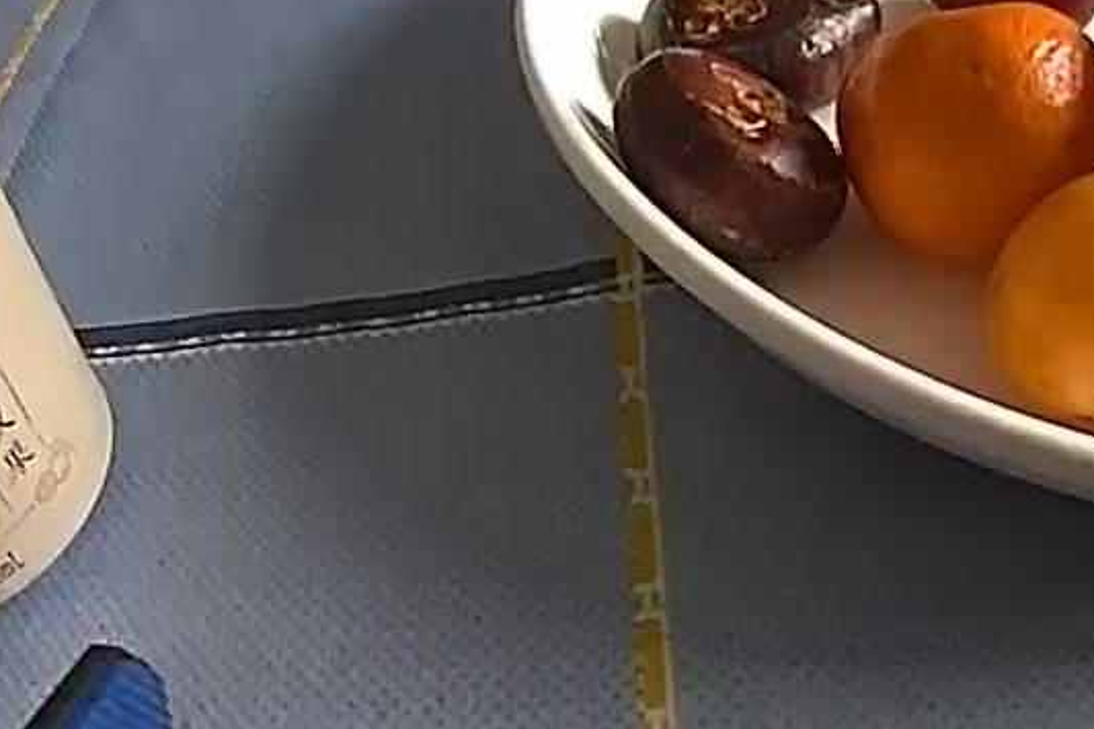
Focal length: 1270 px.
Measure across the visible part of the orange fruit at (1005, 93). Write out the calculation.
Real span ≈ 4.5 cm
Endpoints: (864, 206), (1082, 32)
Apparent span = √((1082 - 864)² + (206 - 32)²) = 279 px
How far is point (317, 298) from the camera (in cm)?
23.0
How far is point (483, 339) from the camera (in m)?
0.220
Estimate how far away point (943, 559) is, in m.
0.185
